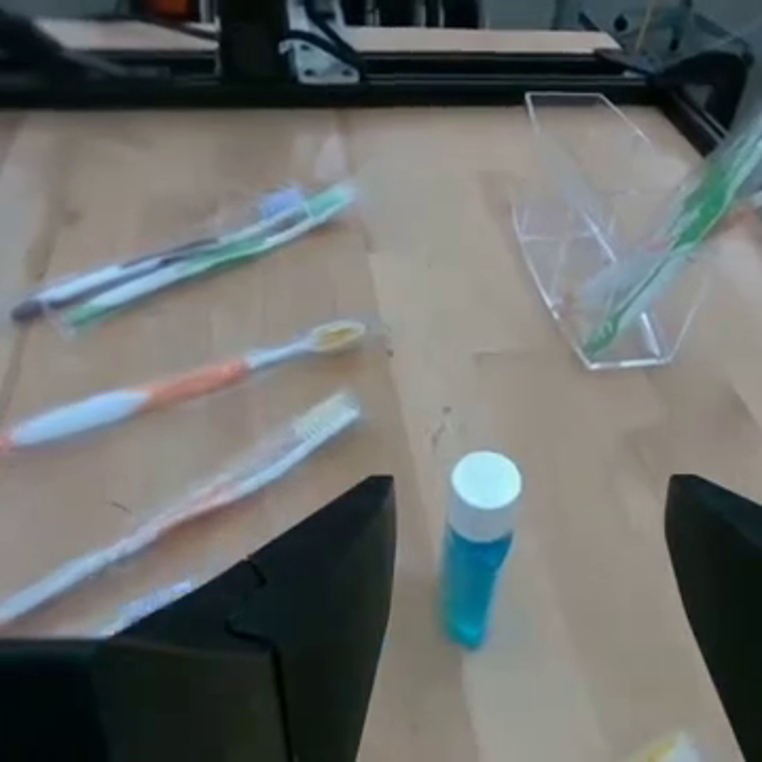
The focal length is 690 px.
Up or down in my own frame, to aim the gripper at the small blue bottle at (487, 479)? down
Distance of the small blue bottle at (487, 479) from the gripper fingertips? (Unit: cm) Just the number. 10.7
